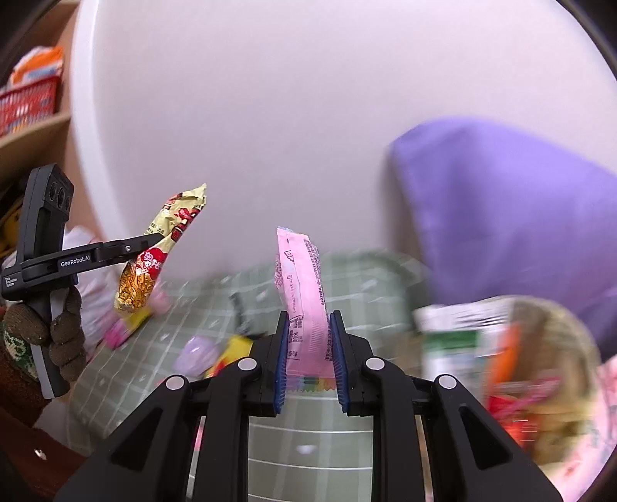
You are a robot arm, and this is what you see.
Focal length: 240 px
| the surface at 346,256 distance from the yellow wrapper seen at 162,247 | 29.2 cm |
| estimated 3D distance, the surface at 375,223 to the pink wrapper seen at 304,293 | 30.7 cm |
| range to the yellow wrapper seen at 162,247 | 18.4 cm |
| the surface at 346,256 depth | 40.1 cm |
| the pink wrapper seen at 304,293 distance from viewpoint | 12.8 cm |
